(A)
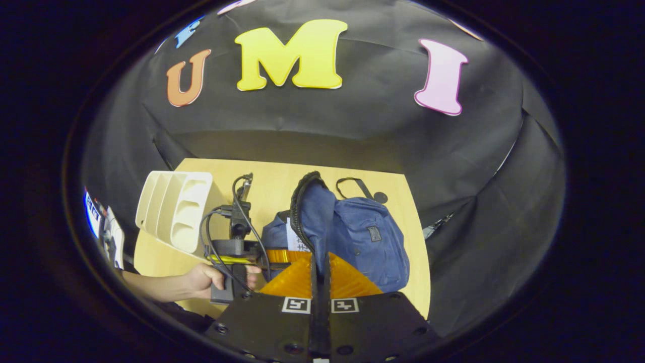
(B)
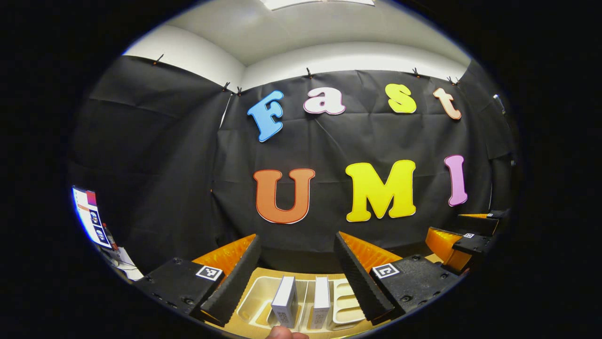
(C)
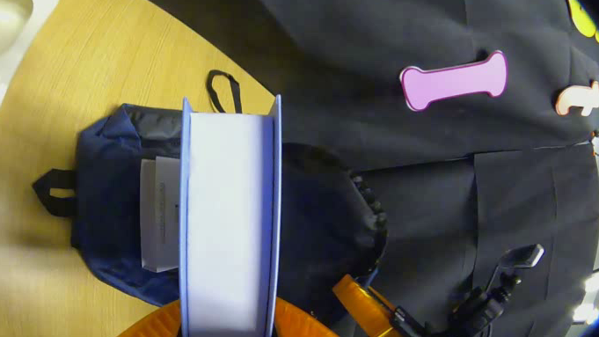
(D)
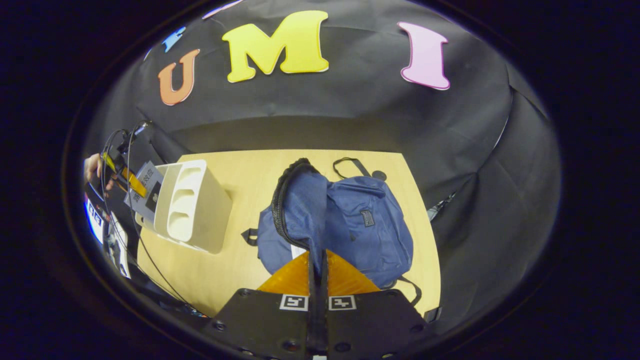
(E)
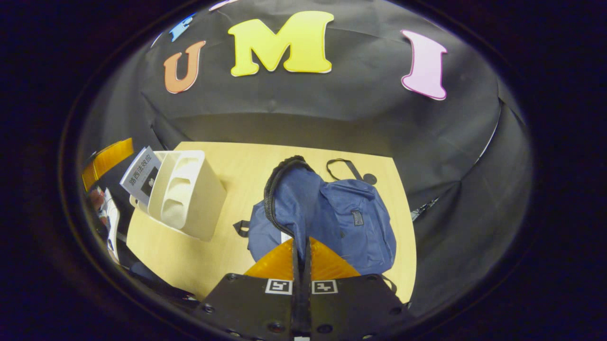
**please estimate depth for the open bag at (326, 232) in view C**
about 10.2 inches

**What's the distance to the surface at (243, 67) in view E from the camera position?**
about 14.4 inches

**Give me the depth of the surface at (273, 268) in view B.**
about 24.1 inches

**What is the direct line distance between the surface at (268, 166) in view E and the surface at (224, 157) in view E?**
about 8.5 inches

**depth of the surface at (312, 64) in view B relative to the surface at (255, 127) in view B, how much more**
about 11.0 inches

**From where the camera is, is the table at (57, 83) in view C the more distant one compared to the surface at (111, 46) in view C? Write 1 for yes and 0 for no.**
0

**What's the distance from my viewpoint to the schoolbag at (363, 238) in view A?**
about 15.2 inches

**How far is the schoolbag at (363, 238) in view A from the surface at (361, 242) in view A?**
about 0.7 inches

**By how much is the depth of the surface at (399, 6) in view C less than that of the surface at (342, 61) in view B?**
21.4 inches

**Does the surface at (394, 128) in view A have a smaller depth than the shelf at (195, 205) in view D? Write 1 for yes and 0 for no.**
0

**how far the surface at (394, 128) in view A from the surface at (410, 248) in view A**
about 16.6 inches

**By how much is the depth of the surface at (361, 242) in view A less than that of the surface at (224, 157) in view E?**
8.1 inches

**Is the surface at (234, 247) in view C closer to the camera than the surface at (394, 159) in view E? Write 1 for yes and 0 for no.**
1

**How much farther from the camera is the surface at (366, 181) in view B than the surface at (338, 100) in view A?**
6.2 inches

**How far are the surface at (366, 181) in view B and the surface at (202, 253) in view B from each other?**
about 35.9 inches

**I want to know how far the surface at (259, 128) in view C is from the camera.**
about 4.4 inches

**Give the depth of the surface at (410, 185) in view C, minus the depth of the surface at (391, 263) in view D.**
17.2 inches

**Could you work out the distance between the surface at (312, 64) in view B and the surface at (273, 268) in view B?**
about 67.2 inches

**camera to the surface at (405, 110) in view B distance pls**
about 22.7 inches

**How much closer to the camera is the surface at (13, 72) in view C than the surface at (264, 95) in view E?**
13.9 inches

